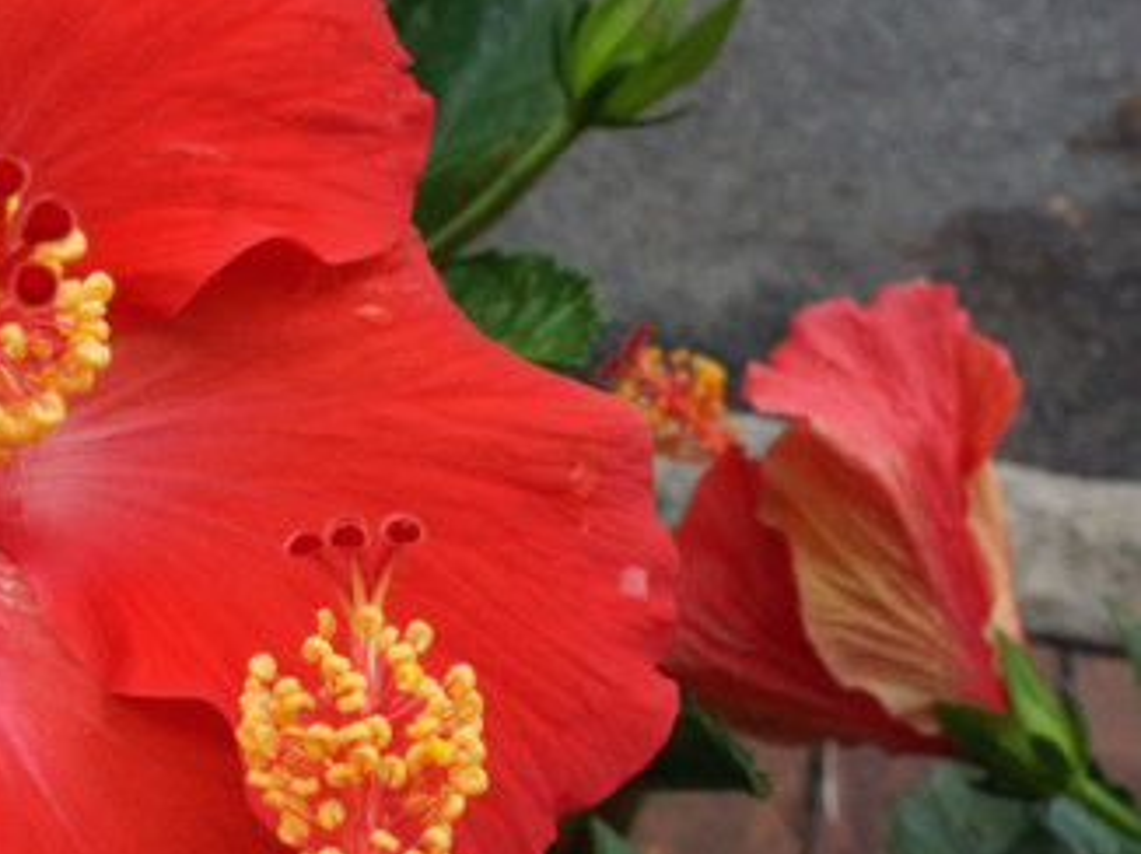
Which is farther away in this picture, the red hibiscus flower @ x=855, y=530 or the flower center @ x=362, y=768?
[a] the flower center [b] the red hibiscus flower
[b]
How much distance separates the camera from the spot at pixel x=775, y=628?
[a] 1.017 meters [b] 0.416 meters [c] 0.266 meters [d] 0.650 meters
[b]
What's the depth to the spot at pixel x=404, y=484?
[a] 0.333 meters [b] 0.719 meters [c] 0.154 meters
[a]
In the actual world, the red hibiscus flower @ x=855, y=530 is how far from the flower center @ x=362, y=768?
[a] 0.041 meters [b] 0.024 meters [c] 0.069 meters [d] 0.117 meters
[d]
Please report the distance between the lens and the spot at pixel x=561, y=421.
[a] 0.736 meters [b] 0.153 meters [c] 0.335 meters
[c]
